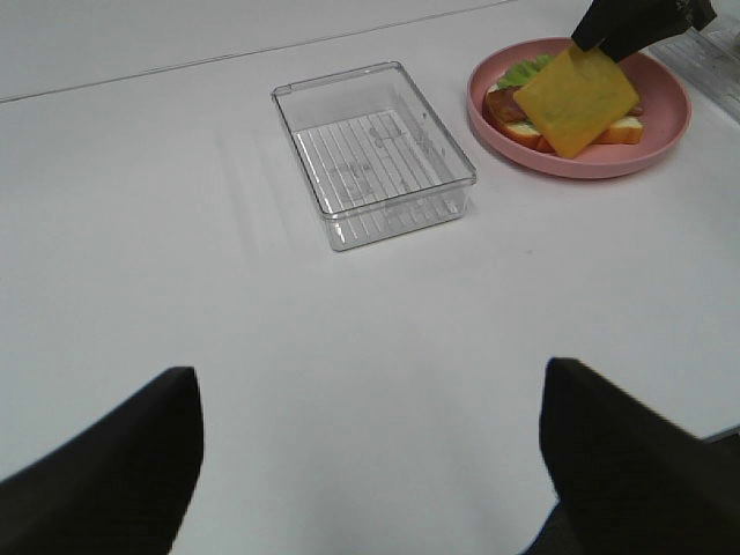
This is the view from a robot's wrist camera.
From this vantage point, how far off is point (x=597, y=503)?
The depth of point (x=597, y=503) is 9.7 centimetres.
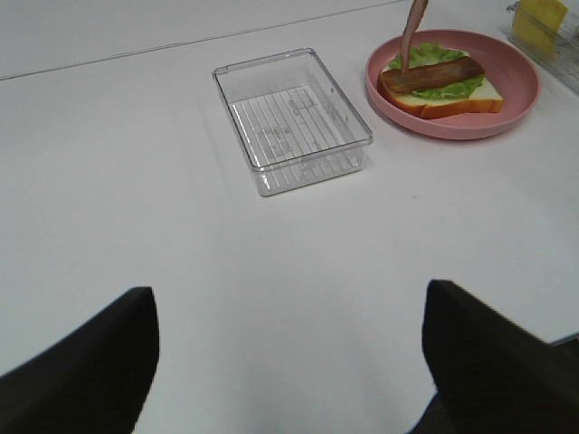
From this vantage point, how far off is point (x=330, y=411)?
The depth of point (x=330, y=411) is 33.3 centimetres.
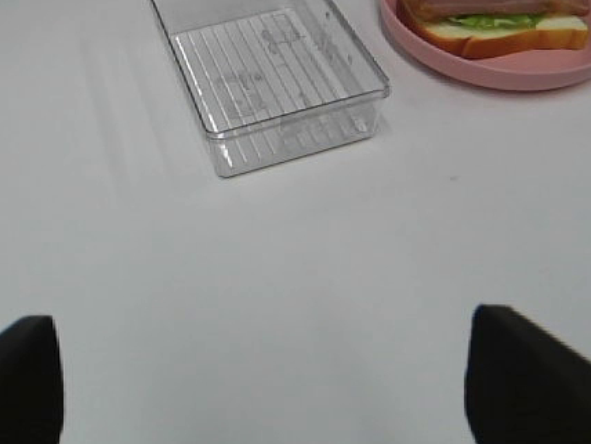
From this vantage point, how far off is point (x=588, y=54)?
The depth of point (x=588, y=54) is 54.7 centimetres.
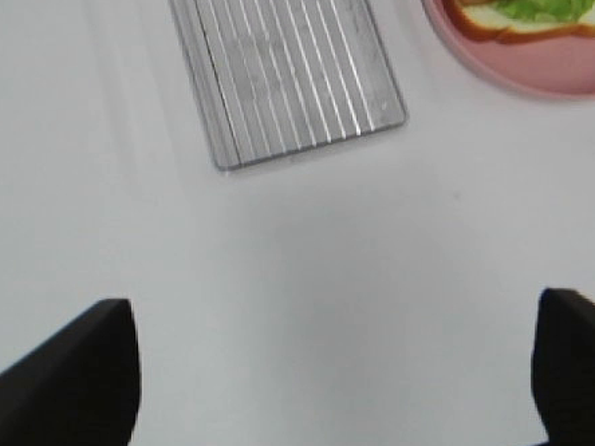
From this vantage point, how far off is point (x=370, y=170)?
The depth of point (x=370, y=170) is 46.9 centimetres.
